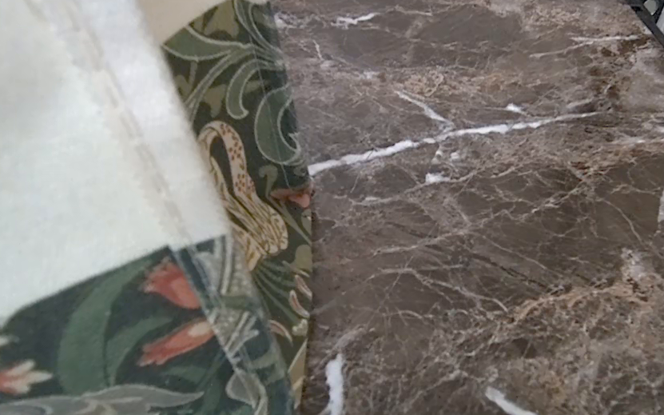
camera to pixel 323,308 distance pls around 20.5 cm
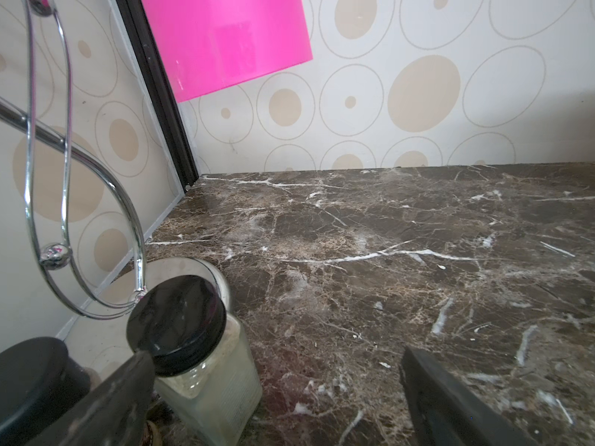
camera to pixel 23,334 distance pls around 22.9 cm
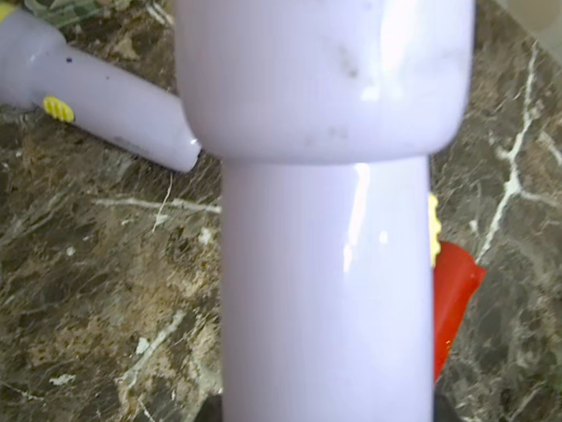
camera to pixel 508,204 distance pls around 34.3 cm
